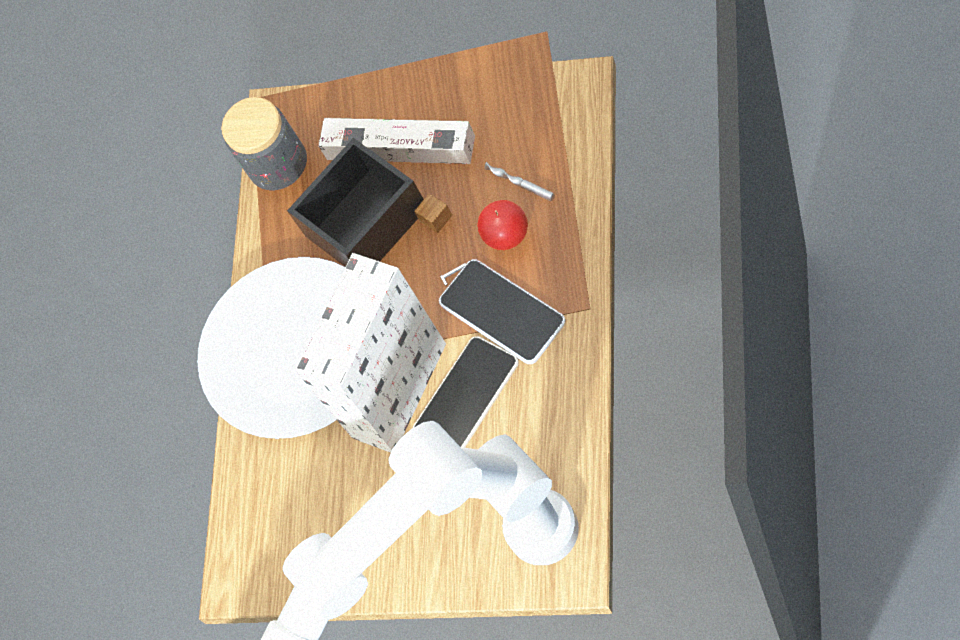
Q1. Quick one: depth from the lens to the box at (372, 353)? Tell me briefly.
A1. Depth: 216 centimetres.

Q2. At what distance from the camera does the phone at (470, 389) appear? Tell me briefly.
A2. I'd estimate 231 centimetres.

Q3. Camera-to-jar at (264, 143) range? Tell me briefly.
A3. 240 centimetres from the camera.

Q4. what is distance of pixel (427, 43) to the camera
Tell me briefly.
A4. Roughly 334 centimetres from the viewpoint.

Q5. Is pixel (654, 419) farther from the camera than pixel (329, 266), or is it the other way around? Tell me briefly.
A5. Pixel (654, 419), by depth.

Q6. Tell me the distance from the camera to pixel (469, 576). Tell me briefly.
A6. Somewhere near 223 centimetres.

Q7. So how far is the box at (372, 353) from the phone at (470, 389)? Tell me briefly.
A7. That's roughly 20 centimetres.

